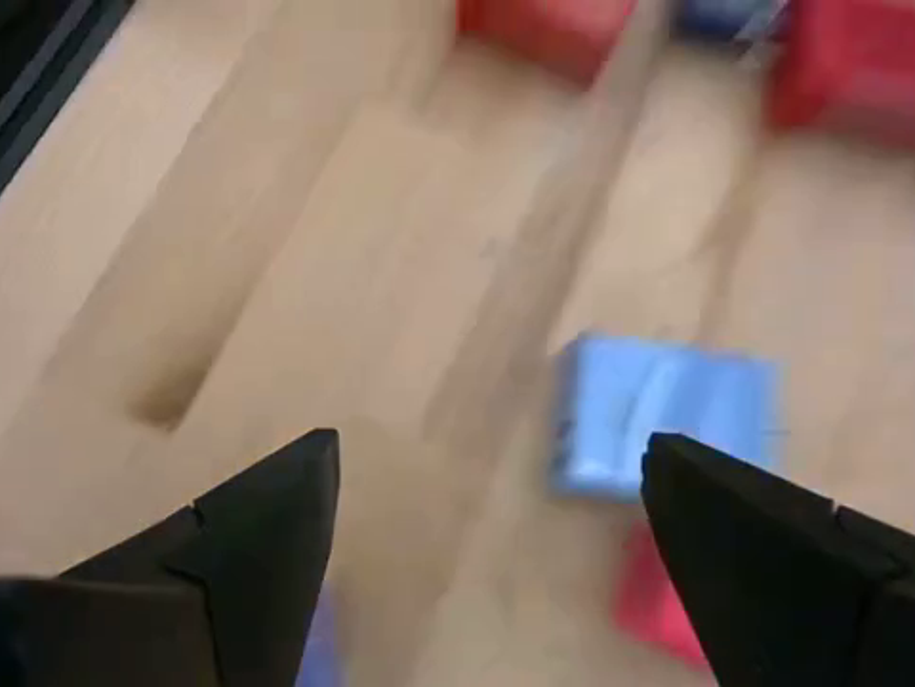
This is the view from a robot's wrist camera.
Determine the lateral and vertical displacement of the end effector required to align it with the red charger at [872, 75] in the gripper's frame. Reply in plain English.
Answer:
The offset is 13.2cm to the right and 6.9cm up.
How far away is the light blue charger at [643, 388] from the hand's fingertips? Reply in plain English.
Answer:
Estimated at 7.6cm.
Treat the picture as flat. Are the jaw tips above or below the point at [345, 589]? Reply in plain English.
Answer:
The jaw tips appear above the point at [345, 589] in the picture.
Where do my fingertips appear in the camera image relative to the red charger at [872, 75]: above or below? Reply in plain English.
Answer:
In the camera image, the fingertips are below the red charger at [872, 75].
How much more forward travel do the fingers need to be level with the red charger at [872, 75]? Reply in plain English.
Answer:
The red charger at [872, 75] is 12.0cm ahead.
